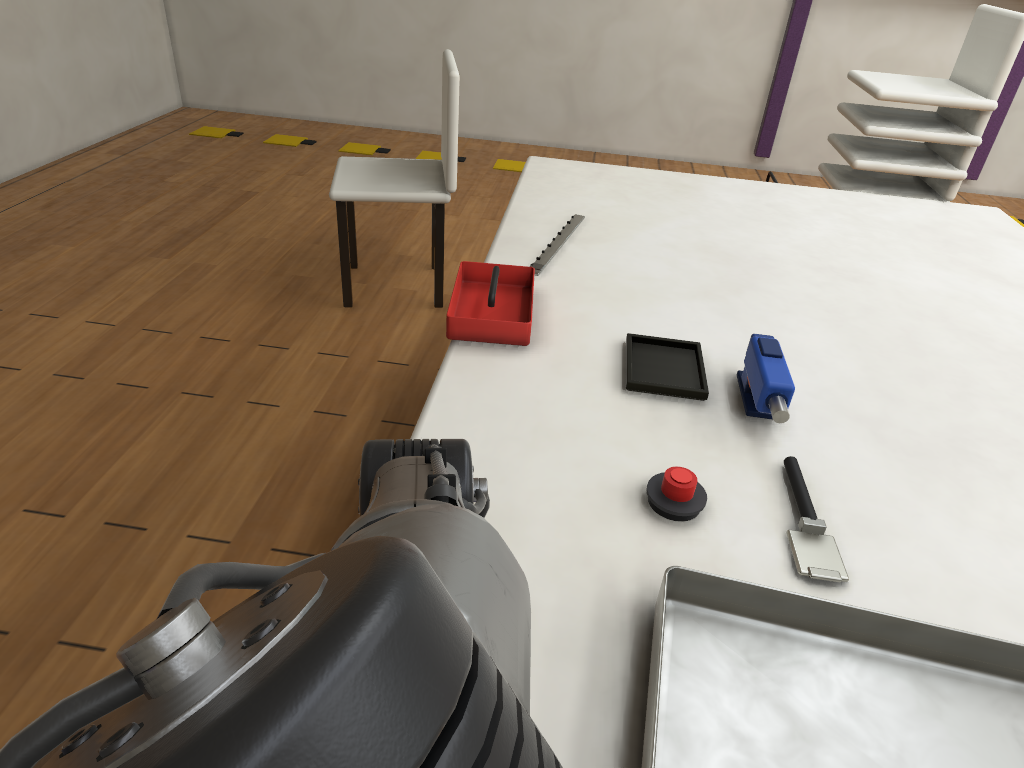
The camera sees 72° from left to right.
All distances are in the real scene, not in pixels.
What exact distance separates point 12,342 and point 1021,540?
2844 millimetres

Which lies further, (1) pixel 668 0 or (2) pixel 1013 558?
(1) pixel 668 0

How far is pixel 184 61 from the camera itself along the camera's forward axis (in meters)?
4.93

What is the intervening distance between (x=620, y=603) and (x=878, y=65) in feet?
15.64

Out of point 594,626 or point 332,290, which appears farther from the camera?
point 332,290

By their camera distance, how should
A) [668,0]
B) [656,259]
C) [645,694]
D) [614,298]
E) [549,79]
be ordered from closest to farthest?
1. [645,694]
2. [614,298]
3. [656,259]
4. [668,0]
5. [549,79]

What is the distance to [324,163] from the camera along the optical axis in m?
4.26

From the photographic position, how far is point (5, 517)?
176.8 cm

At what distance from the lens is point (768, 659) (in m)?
0.69

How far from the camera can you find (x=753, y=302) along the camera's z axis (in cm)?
135.9

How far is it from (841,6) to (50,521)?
4775mm

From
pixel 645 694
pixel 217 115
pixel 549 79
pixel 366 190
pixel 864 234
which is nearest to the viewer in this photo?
pixel 645 694

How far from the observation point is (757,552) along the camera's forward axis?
2.672 feet

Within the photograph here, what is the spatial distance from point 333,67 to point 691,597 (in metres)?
4.94

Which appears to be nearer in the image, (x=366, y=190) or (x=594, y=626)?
(x=594, y=626)

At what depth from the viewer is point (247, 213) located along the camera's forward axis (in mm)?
3524

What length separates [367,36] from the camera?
4.67 metres

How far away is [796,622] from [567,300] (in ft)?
2.43

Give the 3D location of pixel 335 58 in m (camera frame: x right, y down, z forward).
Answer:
(-1.205, -2.222, 4.780)

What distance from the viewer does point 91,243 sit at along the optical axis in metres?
3.11

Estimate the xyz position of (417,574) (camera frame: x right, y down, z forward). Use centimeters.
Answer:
(-1.7, 3.4, 12.6)

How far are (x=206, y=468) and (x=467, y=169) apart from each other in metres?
2.92

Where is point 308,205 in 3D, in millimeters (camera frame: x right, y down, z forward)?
(-1067, -936, 3672)
